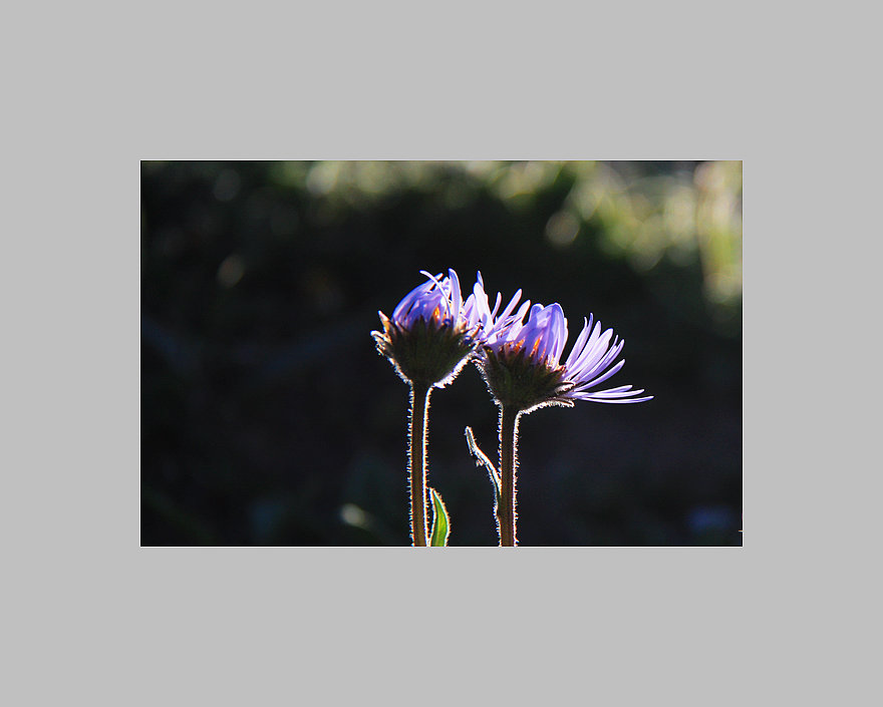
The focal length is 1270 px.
> Checking: how far is the green leaf at (483, 461) from my camera right now?
Options: 0.23 metres | 0.38 metres
0.23 metres
